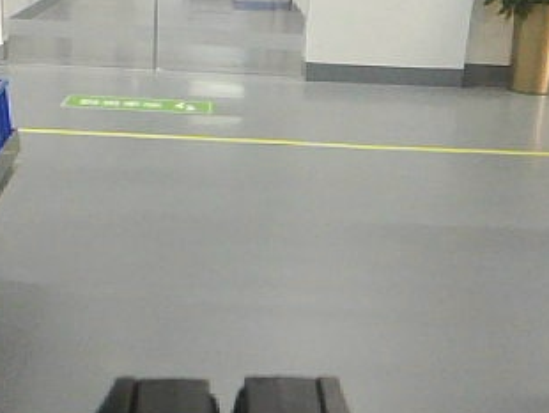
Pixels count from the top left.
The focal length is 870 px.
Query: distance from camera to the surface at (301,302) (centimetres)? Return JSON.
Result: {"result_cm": 234.3}
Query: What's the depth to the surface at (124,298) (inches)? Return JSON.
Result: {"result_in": 89.8}
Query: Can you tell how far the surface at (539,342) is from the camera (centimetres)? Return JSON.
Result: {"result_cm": 223.2}
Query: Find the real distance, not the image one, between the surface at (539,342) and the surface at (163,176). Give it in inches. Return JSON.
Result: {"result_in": 61.8}
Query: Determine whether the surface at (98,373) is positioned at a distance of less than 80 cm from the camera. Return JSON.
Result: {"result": false}
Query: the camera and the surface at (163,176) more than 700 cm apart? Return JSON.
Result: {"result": false}
